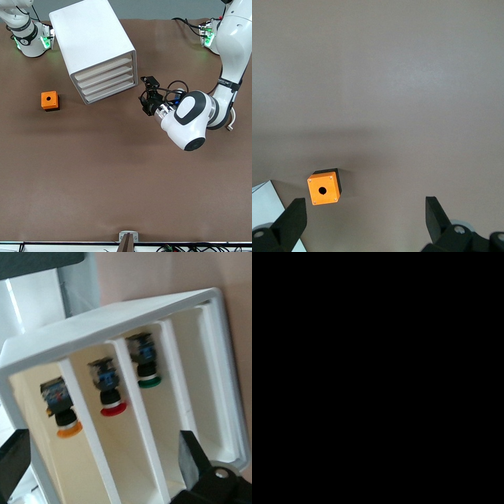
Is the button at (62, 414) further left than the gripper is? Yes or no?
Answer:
Yes.
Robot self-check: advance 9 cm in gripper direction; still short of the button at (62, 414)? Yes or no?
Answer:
Yes.
